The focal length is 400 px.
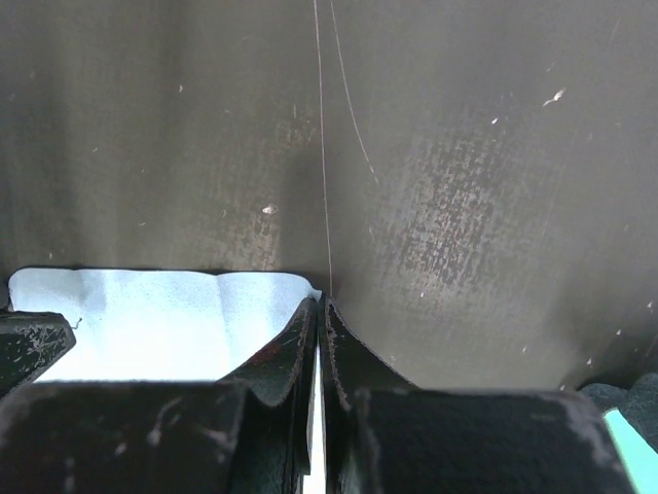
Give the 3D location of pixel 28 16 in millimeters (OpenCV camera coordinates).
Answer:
(-92, -72, 123)

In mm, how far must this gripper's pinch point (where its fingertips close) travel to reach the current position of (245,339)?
34

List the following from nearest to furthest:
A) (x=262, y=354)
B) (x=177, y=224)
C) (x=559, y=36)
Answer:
(x=262, y=354), (x=559, y=36), (x=177, y=224)

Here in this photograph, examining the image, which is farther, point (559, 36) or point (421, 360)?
point (421, 360)

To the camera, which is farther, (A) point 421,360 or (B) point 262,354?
(A) point 421,360

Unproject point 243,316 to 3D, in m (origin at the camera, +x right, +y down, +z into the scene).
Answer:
(-0.033, 0.025, 0.155)

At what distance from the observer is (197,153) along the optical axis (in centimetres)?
13.5

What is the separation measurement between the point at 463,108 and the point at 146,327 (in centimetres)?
14.1

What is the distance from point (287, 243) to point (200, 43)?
0.227 ft

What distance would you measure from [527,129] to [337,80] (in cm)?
6.3

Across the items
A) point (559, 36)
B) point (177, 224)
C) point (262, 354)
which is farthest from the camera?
point (177, 224)

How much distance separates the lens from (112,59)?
0.413 ft

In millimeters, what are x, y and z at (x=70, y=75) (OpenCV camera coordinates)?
(-83, -56, 128)

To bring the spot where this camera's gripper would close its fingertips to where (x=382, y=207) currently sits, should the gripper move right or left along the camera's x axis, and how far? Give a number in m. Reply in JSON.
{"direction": "right", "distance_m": 0.022}

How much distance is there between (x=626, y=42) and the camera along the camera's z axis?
11.9 cm

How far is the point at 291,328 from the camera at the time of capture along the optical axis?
11.0cm

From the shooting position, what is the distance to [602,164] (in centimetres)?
13.1

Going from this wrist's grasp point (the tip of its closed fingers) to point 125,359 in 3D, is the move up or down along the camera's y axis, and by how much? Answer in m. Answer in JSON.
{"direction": "down", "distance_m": 0.025}

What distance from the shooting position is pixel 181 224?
14.3 centimetres

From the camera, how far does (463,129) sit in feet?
0.423

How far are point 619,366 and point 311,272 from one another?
4.98 inches

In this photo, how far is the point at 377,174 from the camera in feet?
0.442

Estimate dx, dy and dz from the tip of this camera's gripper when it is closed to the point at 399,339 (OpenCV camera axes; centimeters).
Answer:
(3.1, 1.4, 0.6)

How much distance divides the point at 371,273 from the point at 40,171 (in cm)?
12.2

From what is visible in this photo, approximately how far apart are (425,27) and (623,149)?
2.98 inches

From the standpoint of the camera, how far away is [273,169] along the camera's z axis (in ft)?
0.444
